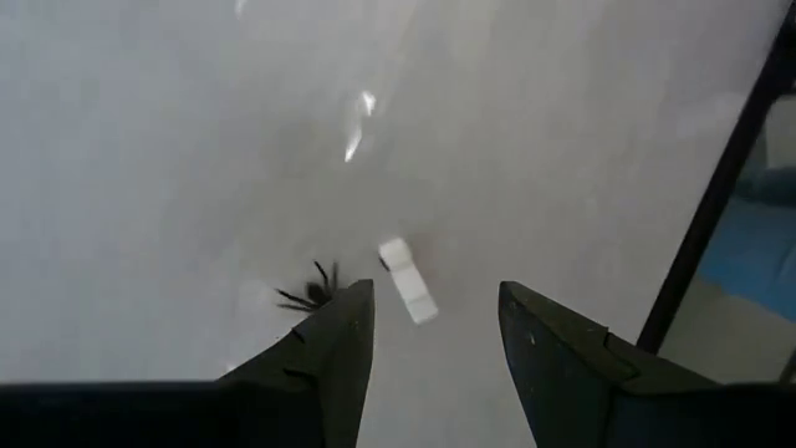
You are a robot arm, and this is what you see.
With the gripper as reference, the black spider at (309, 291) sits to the left.
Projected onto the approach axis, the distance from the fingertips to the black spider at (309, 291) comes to 4.7 cm.
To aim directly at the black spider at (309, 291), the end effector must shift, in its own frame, down.
